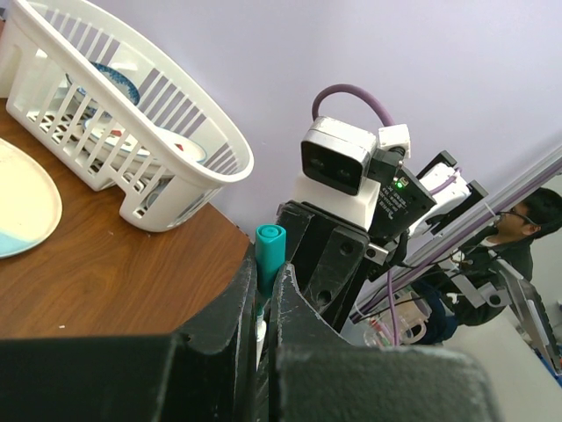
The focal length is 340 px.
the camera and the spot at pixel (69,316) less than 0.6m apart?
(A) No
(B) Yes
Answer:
B
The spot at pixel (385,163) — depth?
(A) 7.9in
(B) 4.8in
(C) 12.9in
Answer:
A
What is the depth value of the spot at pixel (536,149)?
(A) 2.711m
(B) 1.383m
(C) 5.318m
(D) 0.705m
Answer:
D
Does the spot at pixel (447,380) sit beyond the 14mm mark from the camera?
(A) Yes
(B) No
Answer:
A
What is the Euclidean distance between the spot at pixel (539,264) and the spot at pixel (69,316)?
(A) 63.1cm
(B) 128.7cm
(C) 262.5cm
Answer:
C
